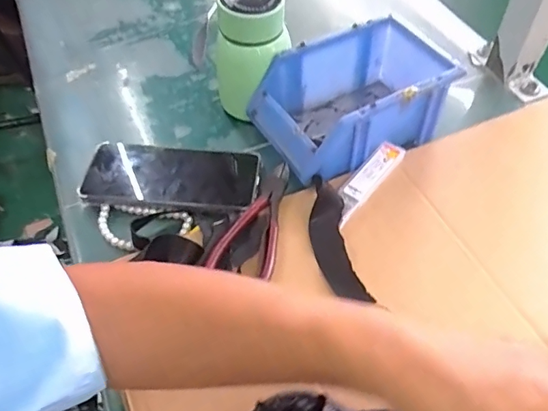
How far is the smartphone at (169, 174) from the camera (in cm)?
43.5
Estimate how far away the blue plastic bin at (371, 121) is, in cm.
45.9
